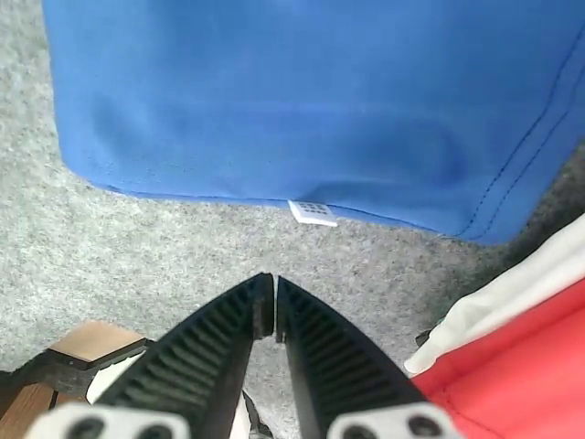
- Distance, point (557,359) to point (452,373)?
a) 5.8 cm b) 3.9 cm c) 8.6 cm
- b
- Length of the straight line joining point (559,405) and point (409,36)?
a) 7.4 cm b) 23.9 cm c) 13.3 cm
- c
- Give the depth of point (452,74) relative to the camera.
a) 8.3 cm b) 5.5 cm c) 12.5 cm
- c
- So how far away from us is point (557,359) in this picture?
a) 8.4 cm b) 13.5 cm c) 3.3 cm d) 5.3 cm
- b
